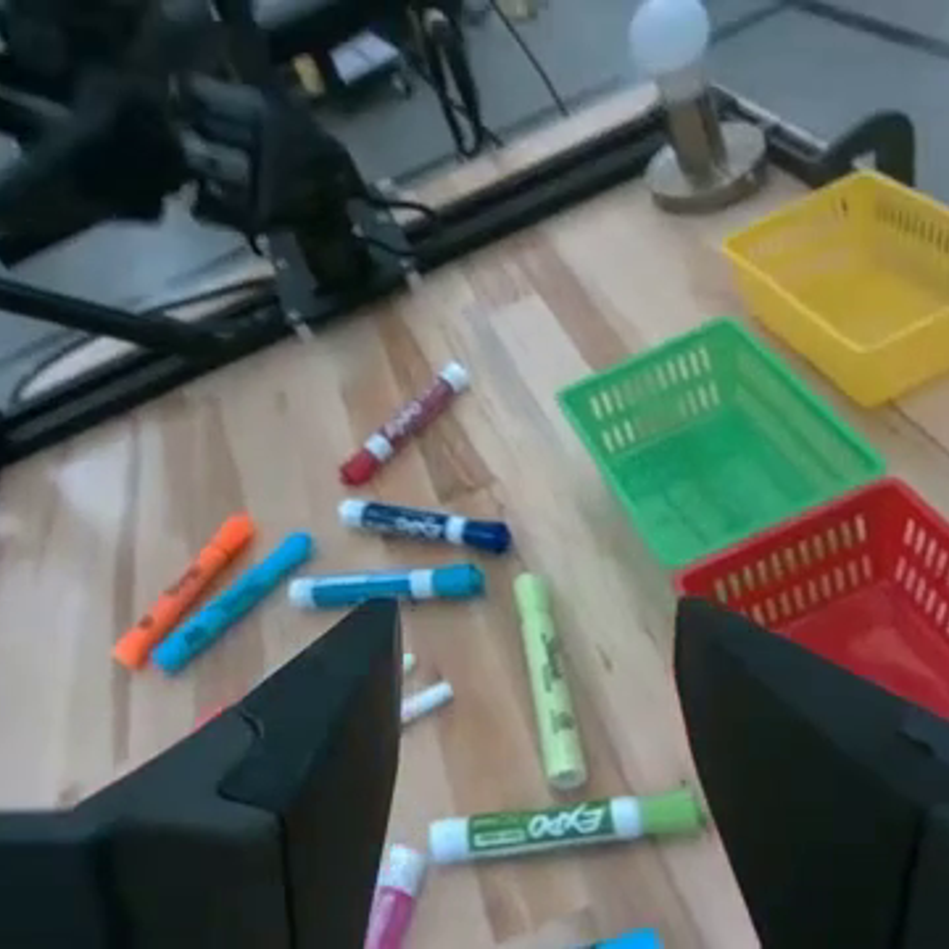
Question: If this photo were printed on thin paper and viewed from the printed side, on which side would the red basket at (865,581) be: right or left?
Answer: Right

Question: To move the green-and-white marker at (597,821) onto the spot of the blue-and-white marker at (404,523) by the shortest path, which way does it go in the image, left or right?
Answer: Left

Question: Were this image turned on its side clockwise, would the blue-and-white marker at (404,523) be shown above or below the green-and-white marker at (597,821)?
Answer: Above

